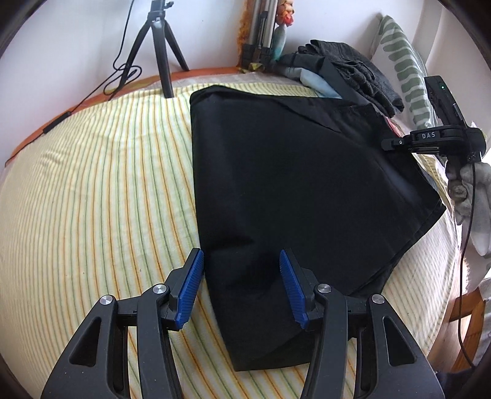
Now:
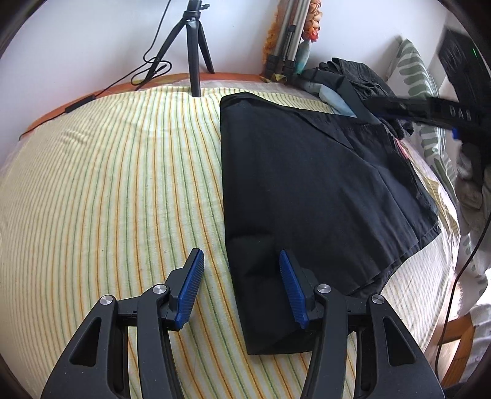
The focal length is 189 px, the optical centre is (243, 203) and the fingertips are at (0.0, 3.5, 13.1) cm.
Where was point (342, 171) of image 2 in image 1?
[331, 157]
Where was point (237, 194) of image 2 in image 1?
[211, 197]
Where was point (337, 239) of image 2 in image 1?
[333, 234]
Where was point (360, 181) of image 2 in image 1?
[352, 166]
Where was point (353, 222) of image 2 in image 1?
[348, 213]
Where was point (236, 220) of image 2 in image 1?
[212, 227]
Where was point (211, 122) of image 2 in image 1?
[183, 123]
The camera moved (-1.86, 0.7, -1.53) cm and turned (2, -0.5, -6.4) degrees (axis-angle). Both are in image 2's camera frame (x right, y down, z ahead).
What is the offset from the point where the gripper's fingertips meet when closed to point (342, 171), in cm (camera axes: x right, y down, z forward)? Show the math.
Same point in image 1: (331, 157)
Lens distortion: too large to triangulate
Estimated depth ≈ 19.4 cm
Right of the camera ≈ 11.5 cm
Down from the camera ≈ -3.7 cm
Offset = (right, down, depth) − fingertips = (11.5, -3.7, 19.4) − (0.0, 3.5, 13.1) = (11.5, -7.2, 6.3) cm
Would closing now pinch that exact spot? no
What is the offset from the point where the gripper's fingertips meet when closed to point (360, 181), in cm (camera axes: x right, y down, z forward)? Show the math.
Same point in image 1: (352, 166)
Lens distortion: too large to triangulate
Estimated depth ≈ 19.2 cm
Right of the camera ≈ 13.9 cm
Down from the camera ≈ -2.6 cm
Offset = (right, down, depth) − fingertips = (13.9, -2.6, 19.2) − (0.0, 3.5, 13.1) = (13.9, -6.1, 6.1) cm
Would closing now pinch that exact spot? no
